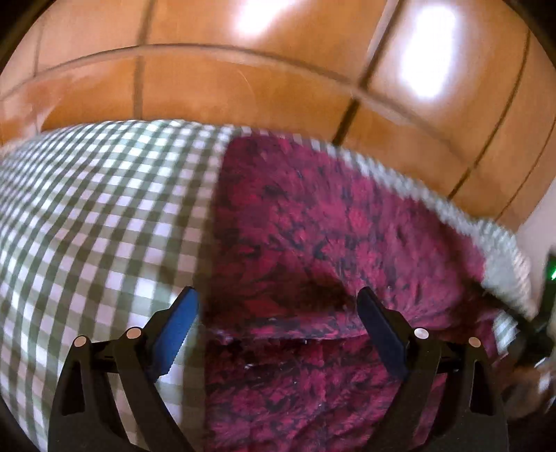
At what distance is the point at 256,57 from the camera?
25.3 cm

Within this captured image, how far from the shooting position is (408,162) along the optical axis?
410mm

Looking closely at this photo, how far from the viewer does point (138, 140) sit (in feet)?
0.78

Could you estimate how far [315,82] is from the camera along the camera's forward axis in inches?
11.38

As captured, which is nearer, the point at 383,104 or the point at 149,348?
the point at 149,348

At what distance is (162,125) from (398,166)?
1.576 feet

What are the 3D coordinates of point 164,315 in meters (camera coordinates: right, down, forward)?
(-0.050, 0.036, 0.079)

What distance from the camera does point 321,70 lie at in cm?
27.2

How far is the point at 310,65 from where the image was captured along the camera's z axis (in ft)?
0.87

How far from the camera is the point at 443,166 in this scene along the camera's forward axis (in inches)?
16.03

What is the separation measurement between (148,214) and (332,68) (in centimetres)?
34.5

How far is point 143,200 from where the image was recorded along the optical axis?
0.19 m

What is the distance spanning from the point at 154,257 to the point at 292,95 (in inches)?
12.64

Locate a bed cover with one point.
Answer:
(87, 208)

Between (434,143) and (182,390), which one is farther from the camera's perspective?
(434,143)

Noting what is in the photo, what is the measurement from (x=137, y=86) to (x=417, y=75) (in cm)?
51.3

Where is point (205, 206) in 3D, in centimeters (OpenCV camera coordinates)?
(-7.6, -2.8, 21.3)

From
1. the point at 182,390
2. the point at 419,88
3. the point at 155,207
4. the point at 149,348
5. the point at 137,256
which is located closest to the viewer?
the point at 149,348
